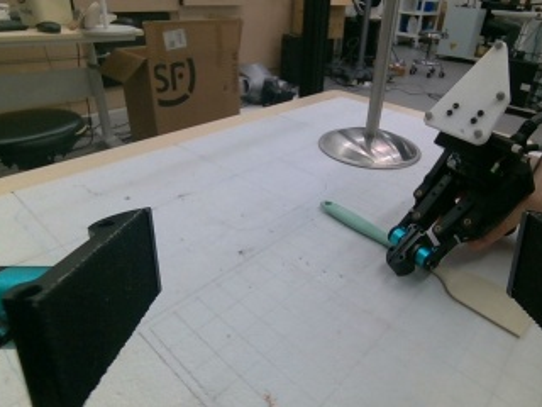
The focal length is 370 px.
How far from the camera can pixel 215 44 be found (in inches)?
70.68

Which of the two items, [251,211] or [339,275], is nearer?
[339,275]

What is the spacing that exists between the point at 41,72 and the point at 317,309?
1967 millimetres

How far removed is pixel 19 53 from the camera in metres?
1.784

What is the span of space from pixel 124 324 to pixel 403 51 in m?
4.745

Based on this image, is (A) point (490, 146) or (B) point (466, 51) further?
(B) point (466, 51)

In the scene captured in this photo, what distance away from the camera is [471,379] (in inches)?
8.78

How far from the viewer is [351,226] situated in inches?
14.31

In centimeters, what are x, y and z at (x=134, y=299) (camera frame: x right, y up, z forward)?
(-2.9, -2.1, 8.1)

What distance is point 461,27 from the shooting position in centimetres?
404.9

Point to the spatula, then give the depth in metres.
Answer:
[361,228], 0.356 metres

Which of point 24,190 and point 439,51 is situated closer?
point 24,190

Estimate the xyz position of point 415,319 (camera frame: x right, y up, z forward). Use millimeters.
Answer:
(107, -86, 264)

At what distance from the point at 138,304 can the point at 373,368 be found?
0.638 ft

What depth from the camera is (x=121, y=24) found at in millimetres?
1580

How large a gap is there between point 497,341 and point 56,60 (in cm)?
219.4

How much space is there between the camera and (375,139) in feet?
1.800

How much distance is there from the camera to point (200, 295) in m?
0.285
